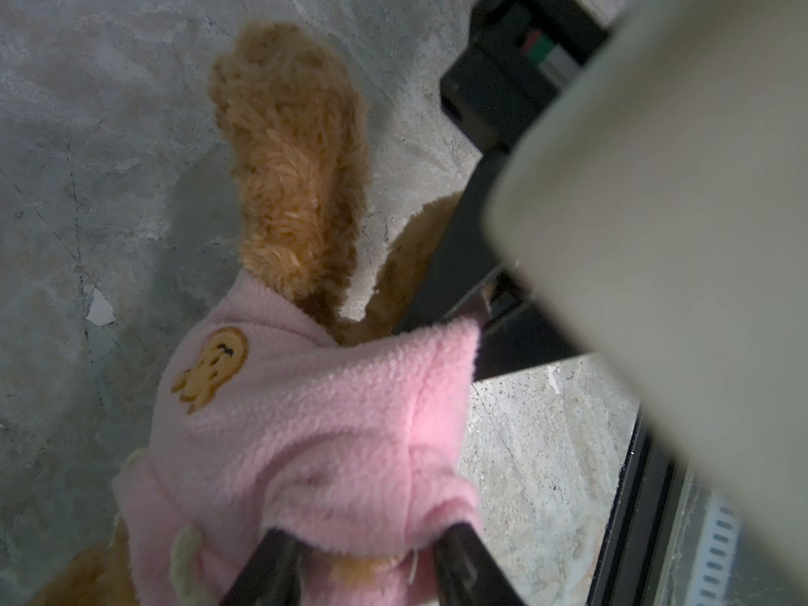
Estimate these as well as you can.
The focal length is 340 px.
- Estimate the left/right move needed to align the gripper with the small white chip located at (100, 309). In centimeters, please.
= left by 16
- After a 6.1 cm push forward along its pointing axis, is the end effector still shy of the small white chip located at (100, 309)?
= Yes.
